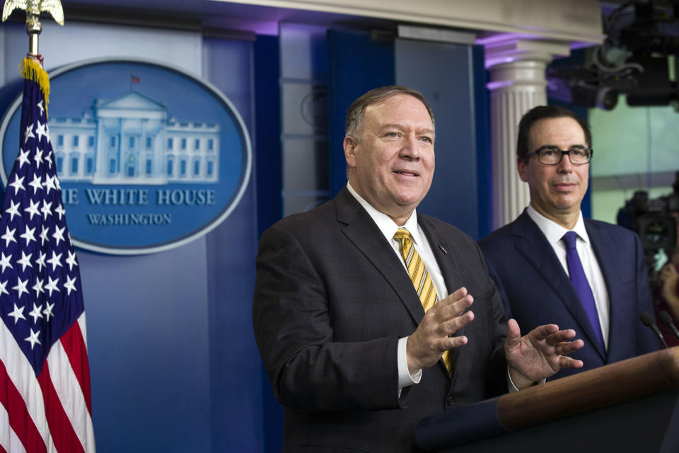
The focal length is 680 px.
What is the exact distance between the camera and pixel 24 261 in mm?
2428

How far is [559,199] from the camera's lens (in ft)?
6.85

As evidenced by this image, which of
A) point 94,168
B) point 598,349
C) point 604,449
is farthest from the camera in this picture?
point 94,168

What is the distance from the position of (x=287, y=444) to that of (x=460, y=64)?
2889 millimetres

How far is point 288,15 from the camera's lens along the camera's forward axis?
3.49 meters

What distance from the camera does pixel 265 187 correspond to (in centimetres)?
374

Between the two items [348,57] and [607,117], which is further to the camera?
[607,117]

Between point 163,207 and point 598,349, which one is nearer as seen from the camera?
point 598,349

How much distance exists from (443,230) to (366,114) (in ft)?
1.22

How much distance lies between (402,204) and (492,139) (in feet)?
9.18

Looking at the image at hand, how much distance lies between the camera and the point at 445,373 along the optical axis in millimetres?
1530

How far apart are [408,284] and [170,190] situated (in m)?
2.06

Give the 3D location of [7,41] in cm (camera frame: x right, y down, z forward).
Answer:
(-147, -82, 304)

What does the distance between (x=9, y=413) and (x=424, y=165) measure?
1.68 m

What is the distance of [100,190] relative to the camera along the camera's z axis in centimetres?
315

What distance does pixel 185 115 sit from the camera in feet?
11.1

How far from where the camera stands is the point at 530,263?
207 centimetres

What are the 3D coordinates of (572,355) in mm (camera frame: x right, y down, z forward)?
(668, 370, 1959)

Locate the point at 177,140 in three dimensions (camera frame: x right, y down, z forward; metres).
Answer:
(-0.80, -0.42, 3.36)

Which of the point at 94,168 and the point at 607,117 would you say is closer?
the point at 94,168

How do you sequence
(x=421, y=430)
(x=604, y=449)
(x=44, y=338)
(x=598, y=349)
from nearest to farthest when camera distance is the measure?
(x=604, y=449), (x=421, y=430), (x=598, y=349), (x=44, y=338)

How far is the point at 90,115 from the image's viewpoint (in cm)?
314

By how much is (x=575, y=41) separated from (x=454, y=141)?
1130 millimetres
